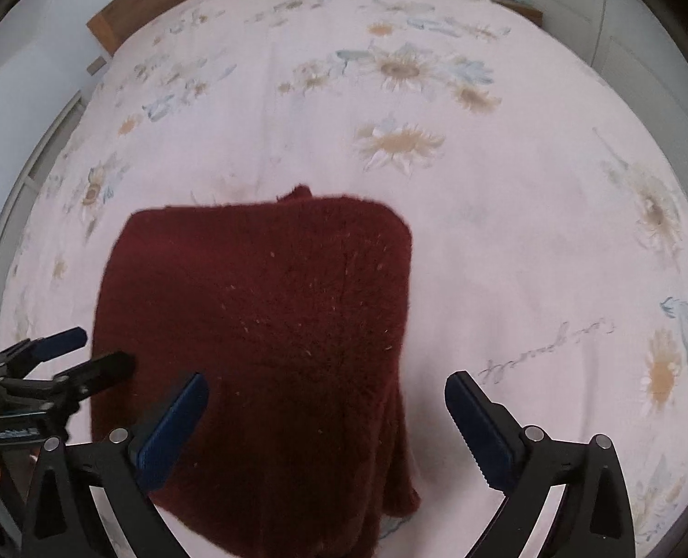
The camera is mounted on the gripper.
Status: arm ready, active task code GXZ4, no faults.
Is the whole bed at (518, 229) less than 0.5 meters out from the lens? Answer: yes
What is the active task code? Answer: GXZ4
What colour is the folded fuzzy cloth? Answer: The folded cloth is dark red.
Which one is less deep in the scene, the point at (160, 302) or the point at (147, 246)? Answer: point at (160, 302)
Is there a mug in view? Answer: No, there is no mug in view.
Work out which of the point at (109, 214) and the point at (403, 394) is closer to the camera. Answer: point at (403, 394)
Between the point at (403, 394) and the point at (155, 371), how far is it (meters)? Number only. Answer: 0.162
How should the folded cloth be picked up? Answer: Pinch its layers together at an edge and lift slowly so it doesn't unfold.
